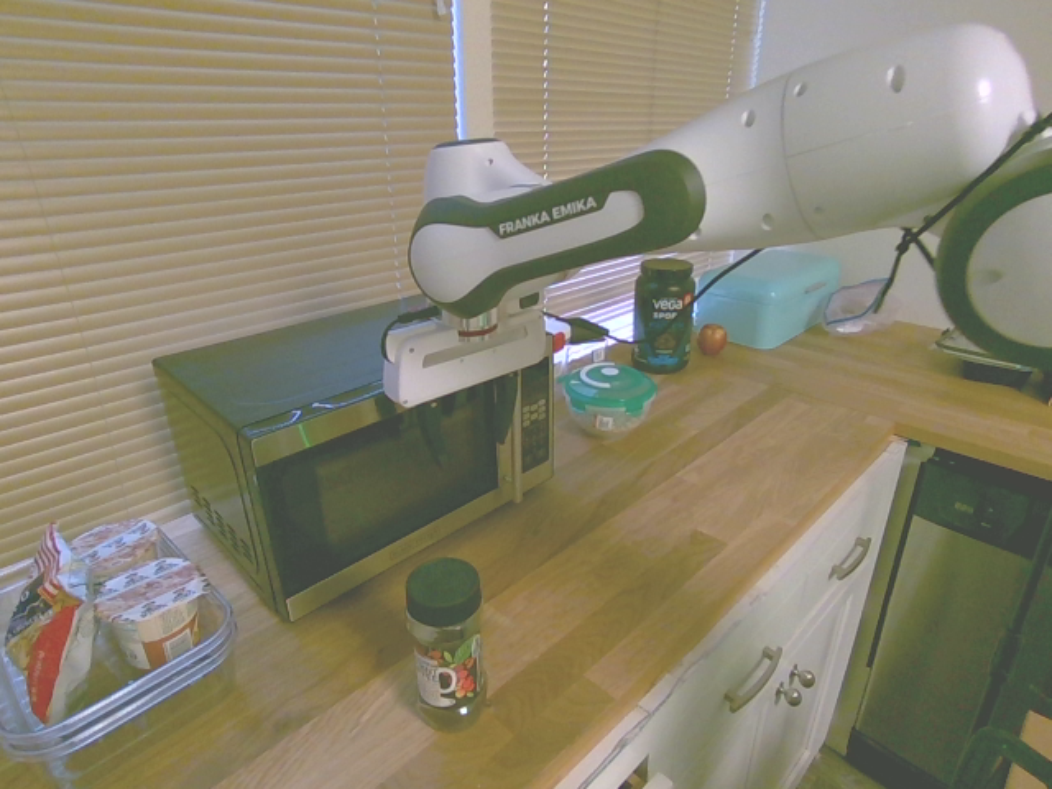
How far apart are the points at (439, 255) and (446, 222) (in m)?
0.026
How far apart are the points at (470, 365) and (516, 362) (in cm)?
6.6
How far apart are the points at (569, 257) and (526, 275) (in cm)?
4.0
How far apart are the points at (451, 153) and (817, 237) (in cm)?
32.9
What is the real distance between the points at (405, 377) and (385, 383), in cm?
3.1
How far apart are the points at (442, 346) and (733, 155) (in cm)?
35.8
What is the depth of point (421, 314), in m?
0.662
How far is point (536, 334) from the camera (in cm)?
75.9
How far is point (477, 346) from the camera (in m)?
0.712
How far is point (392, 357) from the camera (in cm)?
66.0
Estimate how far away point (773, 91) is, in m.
0.405
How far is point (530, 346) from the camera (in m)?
0.761
